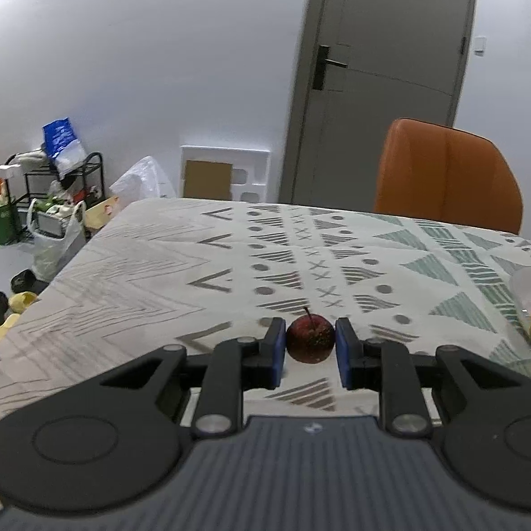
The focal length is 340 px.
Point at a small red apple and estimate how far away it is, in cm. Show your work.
Pixel: (311, 334)
Opposite edges: (289, 327), (331, 350)
Span in pixels = sqrt((331 - 289)**2 + (350 - 327)**2) = 48 px
Physical span ~ 2.0 cm
Depth = focal length * physical span / span in pixels = 340 * 2.0 / 48 = 14.2 cm
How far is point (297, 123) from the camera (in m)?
1.598
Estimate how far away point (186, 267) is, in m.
0.332
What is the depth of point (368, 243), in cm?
44.0
